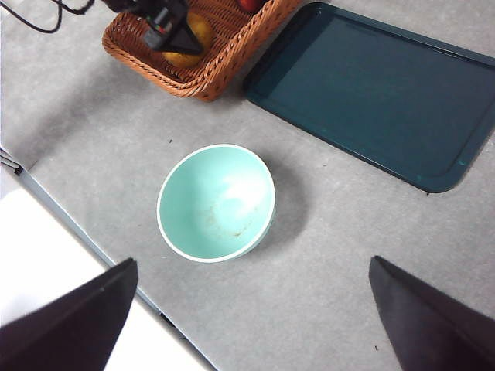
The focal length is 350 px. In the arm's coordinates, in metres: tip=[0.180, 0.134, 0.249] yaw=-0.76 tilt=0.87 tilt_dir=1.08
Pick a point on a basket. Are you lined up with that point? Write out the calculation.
Basket: pixel (209, 69)
Spot straight below the gripper: (327, 323)
Offset right in the image ≈ -0.099 m
Offset up in the image ≈ 0.258 m
Image right, in the arm's axes = (cos(yaw), sin(yaw)) = (cos(-0.76), sin(-0.76)) = (0.725, -0.689)
Image up, in the arm's axes = (-sin(yaw), cos(yaw)) = (0.689, 0.725)
Move = offset right · image right + offset up · image up = -0.099 · (0.725, -0.689) + 0.258 · (0.689, 0.725) = (0.106, 0.255) m
Goal = tip + move = (0.180, 0.134) + (0.106, 0.255) = (0.286, 0.389) m
Length of the move = √(0.106² + 0.255²) = 0.276 m
Lined up (within 0.02 m)? 0.276 ≥ 0.02, so no
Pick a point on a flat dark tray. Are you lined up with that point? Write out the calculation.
Flat dark tray: pixel (379, 93)
Spot straight below the gripper: (327, 323)
Offset right in the image ≈ 0.079 m
Offset up in the image ≈ 0.236 m
Image right, in the arm's axes = (cos(yaw), sin(yaw)) = (cos(-0.76), sin(-0.76)) = (0.725, -0.689)
Image up, in the arm's axes = (-sin(yaw), cos(yaw)) = (0.689, 0.725)
Move = offset right · image right + offset up · image up = 0.079 · (0.725, -0.689) + 0.236 · (0.689, 0.725) = (0.220, 0.117) m
Goal = tip + move = (0.180, 0.134) + (0.220, 0.117) = (0.400, 0.251) m
Length of the move = √(0.220² + 0.117²) = 0.249 m
Lined up (within 0.02 m)? 0.249 ≥ 0.02, so no
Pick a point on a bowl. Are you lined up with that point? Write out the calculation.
Bowl: pixel (216, 202)
Spot straight below the gripper: (327, 323)
Offset right in the image ≈ -0.111 m
Offset up in the image ≈ 0.127 m
Image right, in the arm's axes = (cos(yaw), sin(yaw)) = (cos(-0.76), sin(-0.76)) = (0.725, -0.689)
Image up, in the arm's axes = (-sin(yaw), cos(yaw)) = (0.689, 0.725)
Move = offset right · image right + offset up · image up = -0.111 · (0.725, -0.689) + 0.127 · (0.689, 0.725) = (0.007, 0.169) m
Goal = tip + move = (0.180, 0.134) + (0.007, 0.169) = (0.187, 0.303) m
Length of the move = √(0.007² + 0.169²) = 0.169 m
Lined up (within 0.02 m)? 0.169 ≥ 0.02, so no
